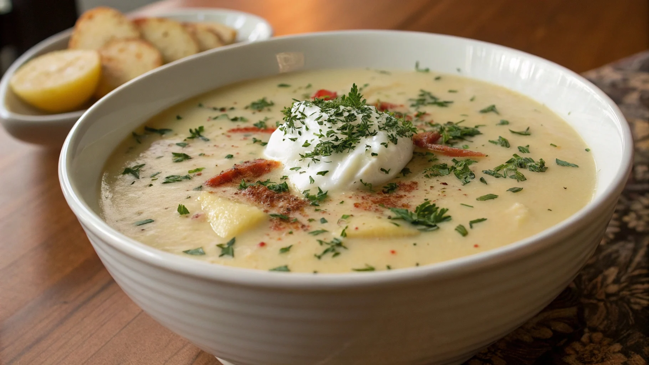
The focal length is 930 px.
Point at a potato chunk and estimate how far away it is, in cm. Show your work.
Pixel: (379, 228)
Edges: (348, 227), (418, 231)
Size in pixels = sqrt((418 - 348)**2 + (231 - 227)**2) = 70 px
Real size ~ 2.4 cm
Depth = focal length * real size / size in pixels = 930 * 2.4 / 70 = 31.9 cm
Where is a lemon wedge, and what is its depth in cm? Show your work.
Pixel: (58, 80)
Edges: (13, 91), (101, 68)
Size in pixels = sqrt((101 - 13)**2 + (91 - 68)**2) = 91 px
Real size ~ 4.4 cm
Depth = focal length * real size / size in pixels = 930 * 4.4 / 91 = 45.0 cm
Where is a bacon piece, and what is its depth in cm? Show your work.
Pixel: (243, 171)
Edges: (203, 183), (278, 161)
Size in pixels = sqrt((278 - 203)**2 + (183 - 161)**2) = 78 px
Real size ~ 3.0 cm
Depth = focal length * real size / size in pixels = 930 * 3.0 / 78 = 35.8 cm
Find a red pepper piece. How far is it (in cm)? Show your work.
Pixel: (440, 148)
Edges: (412, 136), (484, 155)
Size in pixels = sqrt((484 - 412)**2 + (155 - 136)**2) = 74 px
Real size ~ 3.0 cm
Depth = focal length * real size / size in pixels = 930 * 3.0 / 74 = 37.7 cm
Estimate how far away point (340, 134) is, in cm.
35.4
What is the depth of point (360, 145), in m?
0.349
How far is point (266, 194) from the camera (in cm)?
34.0
